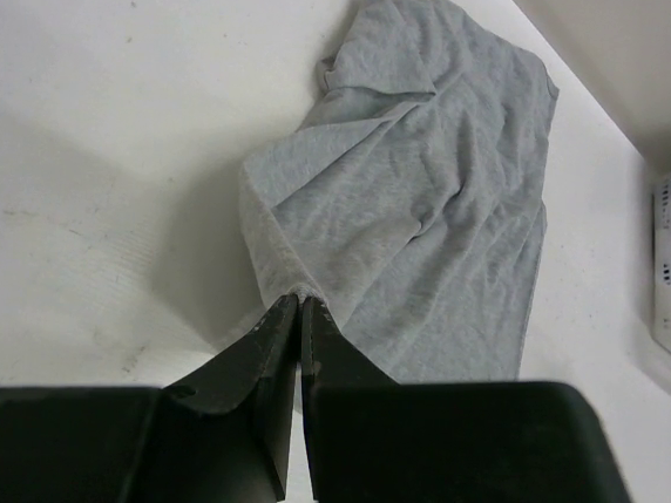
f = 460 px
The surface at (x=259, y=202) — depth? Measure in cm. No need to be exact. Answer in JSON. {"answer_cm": 25}
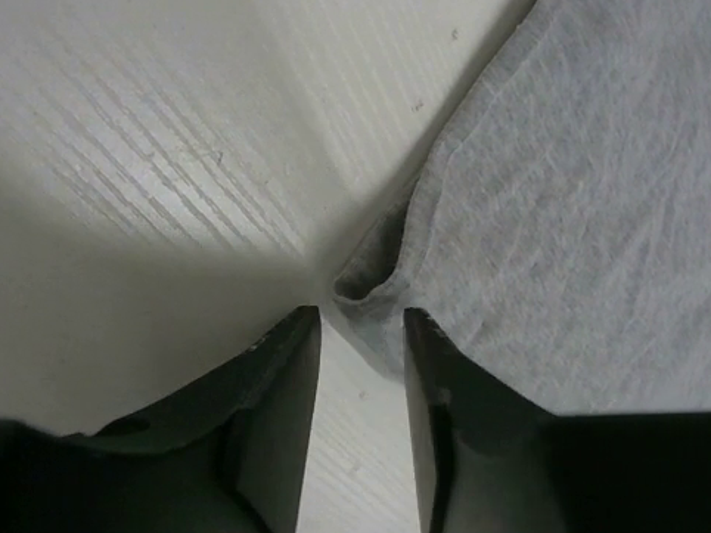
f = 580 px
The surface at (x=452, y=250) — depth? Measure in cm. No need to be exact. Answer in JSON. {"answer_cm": 19}
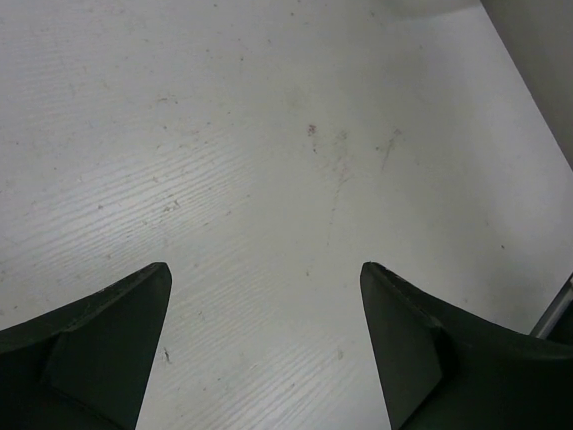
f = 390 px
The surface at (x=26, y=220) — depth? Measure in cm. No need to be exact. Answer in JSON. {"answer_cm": 20}
